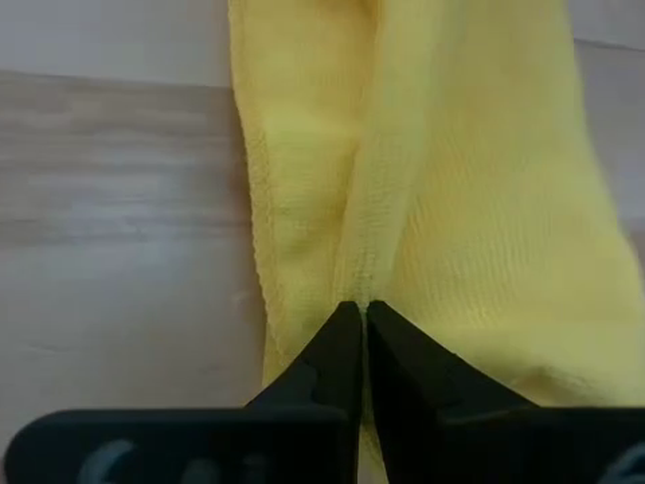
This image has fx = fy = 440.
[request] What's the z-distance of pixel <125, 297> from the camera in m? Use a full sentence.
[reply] The z-distance from the camera to pixel <125, 297> is 0.098 m.
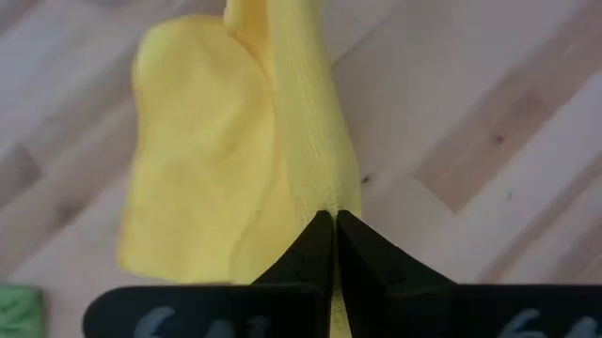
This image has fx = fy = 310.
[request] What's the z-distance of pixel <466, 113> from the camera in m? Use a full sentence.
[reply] The z-distance from the camera to pixel <466, 113> is 0.204 m.
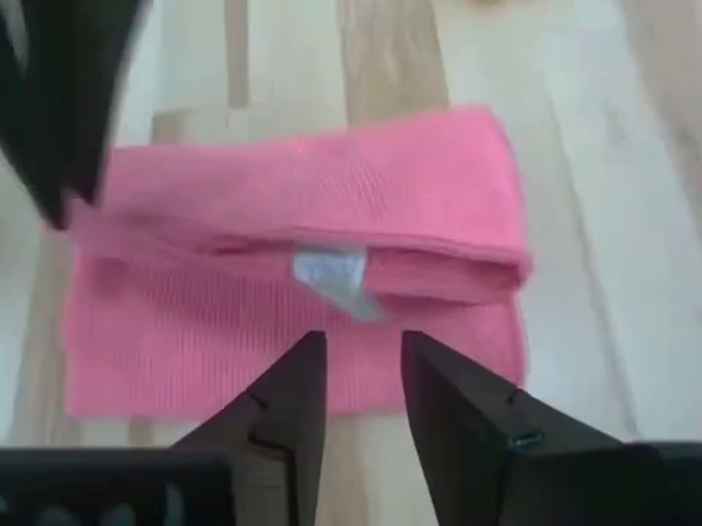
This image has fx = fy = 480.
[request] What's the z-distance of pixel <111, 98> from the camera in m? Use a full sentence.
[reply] The z-distance from the camera to pixel <111, 98> is 0.106 m.
